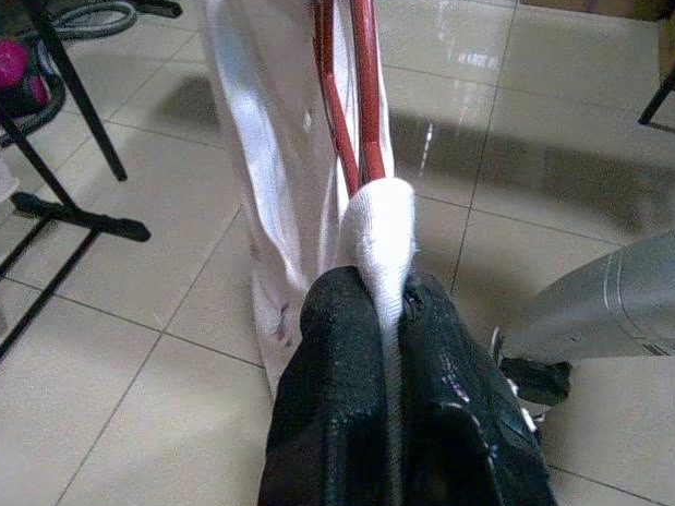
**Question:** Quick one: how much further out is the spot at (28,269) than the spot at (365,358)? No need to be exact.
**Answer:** About 95 cm

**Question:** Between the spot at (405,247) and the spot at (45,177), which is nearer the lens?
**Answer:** The spot at (405,247)

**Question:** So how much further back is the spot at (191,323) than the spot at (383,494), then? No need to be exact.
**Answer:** About 87 cm

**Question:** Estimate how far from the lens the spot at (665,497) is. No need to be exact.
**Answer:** About 75 cm

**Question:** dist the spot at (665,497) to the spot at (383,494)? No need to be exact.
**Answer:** About 97 cm

